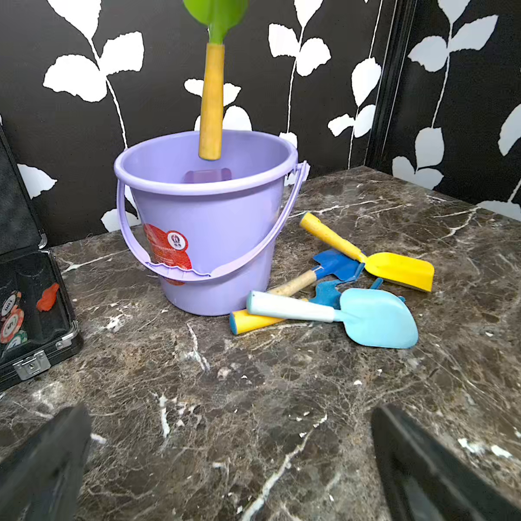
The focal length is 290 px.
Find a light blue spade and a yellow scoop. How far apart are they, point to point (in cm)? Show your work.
Light blue spade: at (373, 313), depth ≈ 35.5 cm
Yellow scoop: at (410, 272), depth ≈ 41.0 cm
Offset in the image plane ≈ 9.2 cm
Depth offset = 41.0 − 35.5 = 5.5 cm
Straight-line distance = √(offset in the image plane² + depth offset²) = √(9.2² + 5.5²) = 10.7 cm
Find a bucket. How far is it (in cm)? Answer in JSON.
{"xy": [214, 225], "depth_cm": 29.0}
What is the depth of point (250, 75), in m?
0.600
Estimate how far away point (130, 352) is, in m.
0.338
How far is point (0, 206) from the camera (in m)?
0.426
